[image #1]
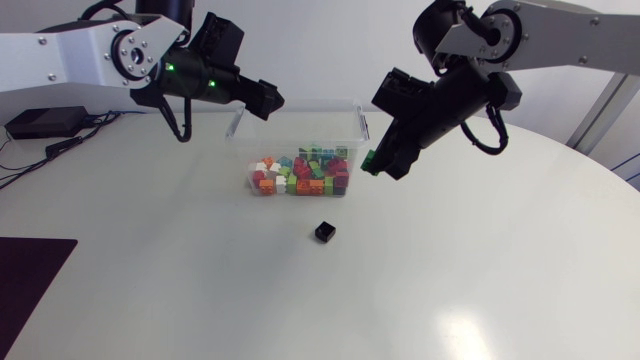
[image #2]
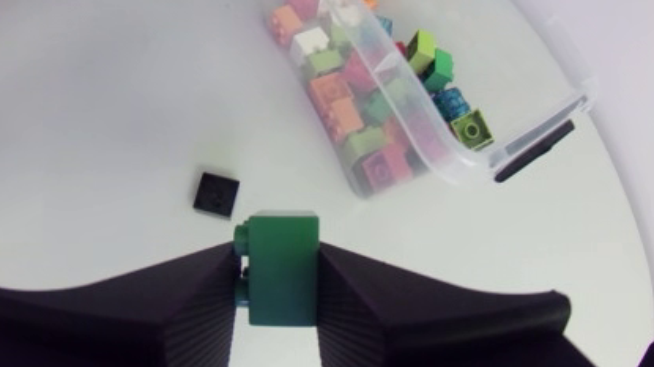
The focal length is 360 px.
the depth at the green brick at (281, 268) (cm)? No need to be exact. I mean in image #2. The depth is 10 cm.
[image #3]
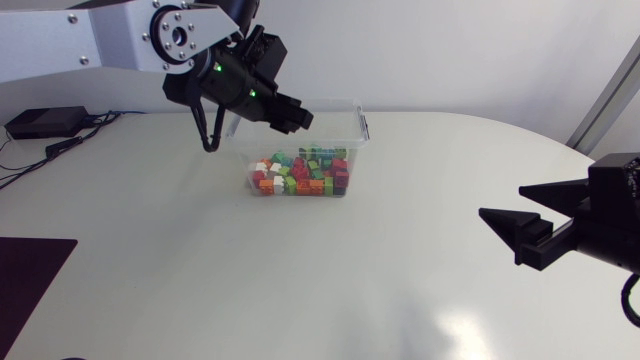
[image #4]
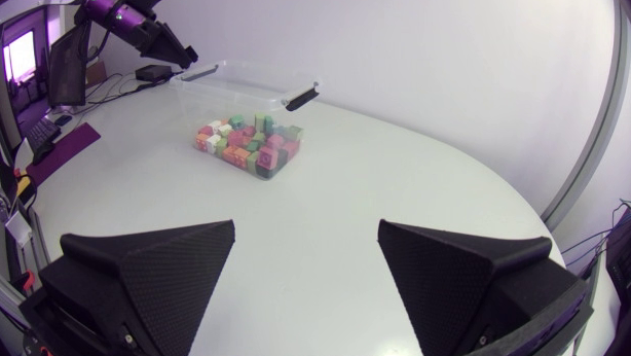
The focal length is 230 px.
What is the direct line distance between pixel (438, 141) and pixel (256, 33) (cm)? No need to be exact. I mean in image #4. Looks like 74 cm.
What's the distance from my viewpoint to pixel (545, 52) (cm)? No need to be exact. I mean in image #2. Roughly 24 cm from the viewpoint.
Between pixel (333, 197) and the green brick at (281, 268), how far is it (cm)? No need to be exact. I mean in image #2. Just about 23 cm.
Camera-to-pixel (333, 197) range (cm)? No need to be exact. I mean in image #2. Pixel (333, 197) sits about 32 cm away.
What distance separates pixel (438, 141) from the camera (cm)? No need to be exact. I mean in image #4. 67 cm or so.
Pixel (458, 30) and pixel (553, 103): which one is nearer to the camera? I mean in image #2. The nearer one is pixel (553, 103).
